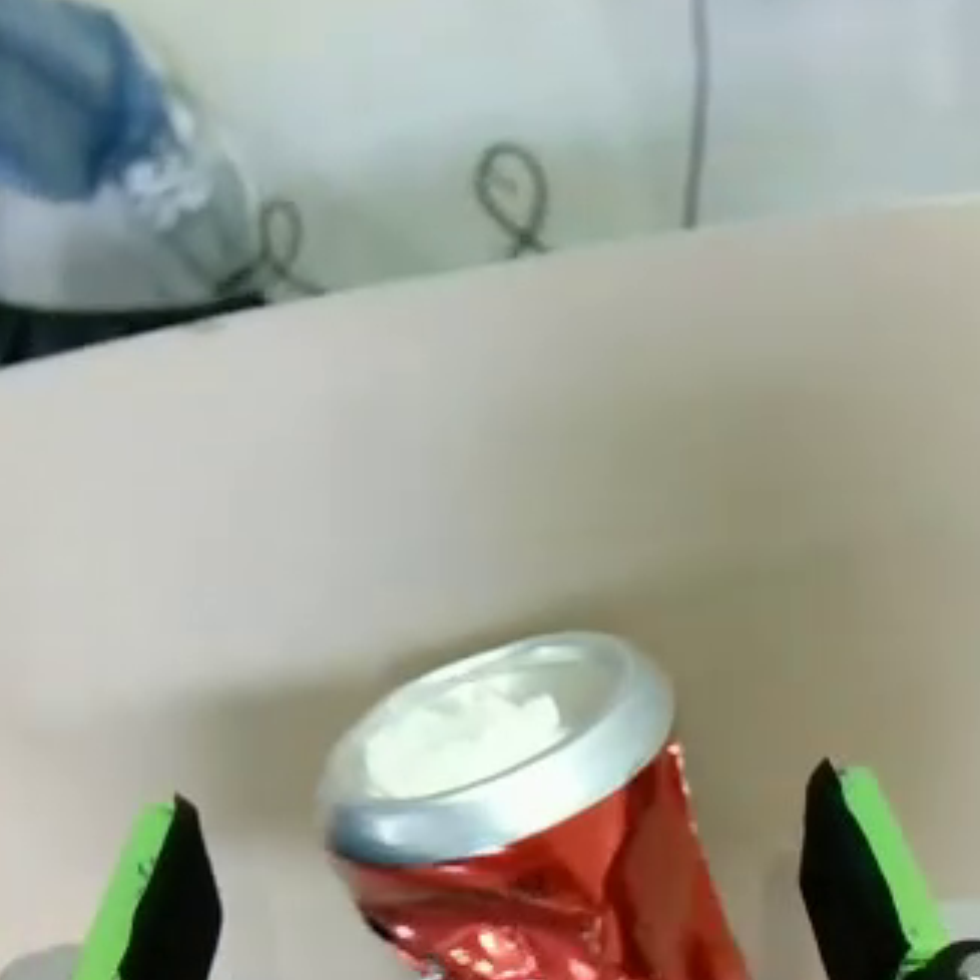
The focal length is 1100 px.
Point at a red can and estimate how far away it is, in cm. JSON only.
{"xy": [506, 801], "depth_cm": 12.7}
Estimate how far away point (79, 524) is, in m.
0.167
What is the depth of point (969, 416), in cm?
15.7
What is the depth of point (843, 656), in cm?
16.7
